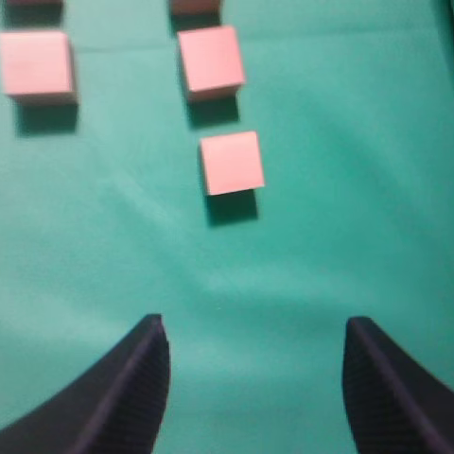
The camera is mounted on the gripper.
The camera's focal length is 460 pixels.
Question: From this vantage point, how far off is the pink cube at 211,54, in cm? Roughly is fine.
Answer: around 25 centimetres

Question: To grasp the pink cube at 211,54, what opening width is needed, in cm? Roughly is fine.
Answer: around 3 centimetres

